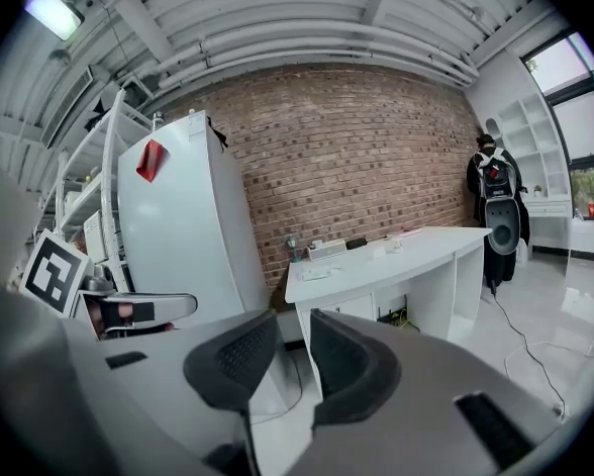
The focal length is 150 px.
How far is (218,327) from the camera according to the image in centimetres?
7.2

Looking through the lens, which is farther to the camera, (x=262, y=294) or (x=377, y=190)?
(x=377, y=190)

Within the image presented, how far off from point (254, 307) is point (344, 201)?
91.5cm

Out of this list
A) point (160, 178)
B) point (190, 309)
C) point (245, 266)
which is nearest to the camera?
point (190, 309)

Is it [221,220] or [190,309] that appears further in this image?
[221,220]

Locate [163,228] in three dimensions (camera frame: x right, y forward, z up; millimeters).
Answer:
(-492, 453, 33)

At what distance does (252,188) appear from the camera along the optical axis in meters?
1.053

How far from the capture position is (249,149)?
1029 millimetres

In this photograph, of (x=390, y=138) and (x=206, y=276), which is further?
(x=390, y=138)

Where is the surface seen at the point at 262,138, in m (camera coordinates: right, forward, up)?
(-0.263, 1.027, 0.756)

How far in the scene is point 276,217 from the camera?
107.4 cm

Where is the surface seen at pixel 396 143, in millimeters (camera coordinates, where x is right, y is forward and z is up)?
(866, 1062, 821)

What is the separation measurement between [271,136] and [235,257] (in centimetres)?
96.5

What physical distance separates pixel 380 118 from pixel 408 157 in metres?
0.420

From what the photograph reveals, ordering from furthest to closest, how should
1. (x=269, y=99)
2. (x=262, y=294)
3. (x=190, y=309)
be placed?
(x=269, y=99) > (x=262, y=294) > (x=190, y=309)

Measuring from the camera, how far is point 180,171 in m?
0.443

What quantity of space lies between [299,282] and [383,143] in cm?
128.5

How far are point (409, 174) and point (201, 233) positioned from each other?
1.528 m

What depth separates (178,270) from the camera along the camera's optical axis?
46.7cm

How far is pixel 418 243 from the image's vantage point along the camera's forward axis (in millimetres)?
745

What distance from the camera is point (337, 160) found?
1059mm

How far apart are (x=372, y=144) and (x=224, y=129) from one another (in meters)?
1.202

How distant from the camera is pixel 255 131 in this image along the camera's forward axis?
1.019m
